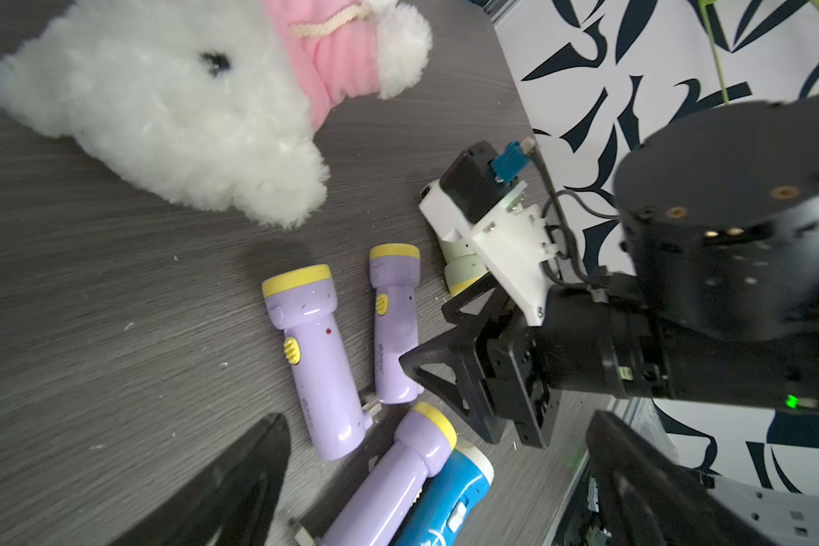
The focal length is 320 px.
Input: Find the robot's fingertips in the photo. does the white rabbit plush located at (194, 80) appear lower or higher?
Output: higher
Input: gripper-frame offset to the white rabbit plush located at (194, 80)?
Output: left: 11.3 centimeters / up: 8.9 centimeters / forward: 10.5 centimeters
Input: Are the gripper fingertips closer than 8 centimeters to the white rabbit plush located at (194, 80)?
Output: no
